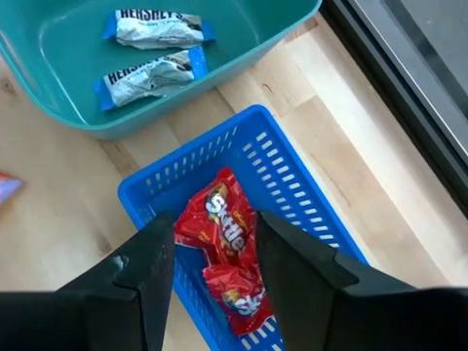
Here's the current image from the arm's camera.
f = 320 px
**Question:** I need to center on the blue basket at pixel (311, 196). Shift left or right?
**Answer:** Right

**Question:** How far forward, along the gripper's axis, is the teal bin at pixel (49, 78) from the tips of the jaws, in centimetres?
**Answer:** About 16.2 centimetres

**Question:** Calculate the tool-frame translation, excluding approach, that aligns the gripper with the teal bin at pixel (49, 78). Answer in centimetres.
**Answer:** 12.3 centimetres to the left, then 3.9 centimetres up

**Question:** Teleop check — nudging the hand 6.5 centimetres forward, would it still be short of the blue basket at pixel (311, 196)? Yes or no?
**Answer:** Yes

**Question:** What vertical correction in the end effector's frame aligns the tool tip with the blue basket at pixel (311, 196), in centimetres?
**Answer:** 3.3 centimetres down

